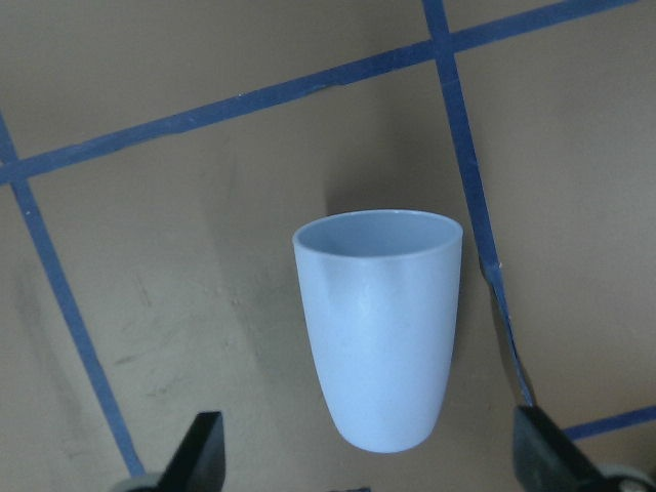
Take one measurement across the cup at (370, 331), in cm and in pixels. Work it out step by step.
Actual size ≈ 6.9 cm
Edges: (309, 331), (454, 331)
Size in pixels = 454 - 309 = 145 px
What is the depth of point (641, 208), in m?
0.263
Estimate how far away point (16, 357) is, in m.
0.281
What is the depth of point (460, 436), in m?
0.293
